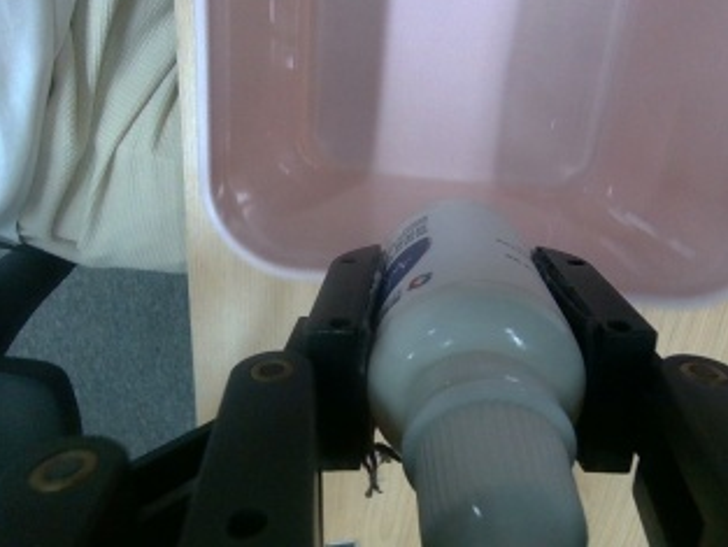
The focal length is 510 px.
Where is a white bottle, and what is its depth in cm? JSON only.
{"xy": [477, 371], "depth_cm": 6.6}
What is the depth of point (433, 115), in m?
0.240
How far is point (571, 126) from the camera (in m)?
0.244
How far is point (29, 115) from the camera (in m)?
0.242
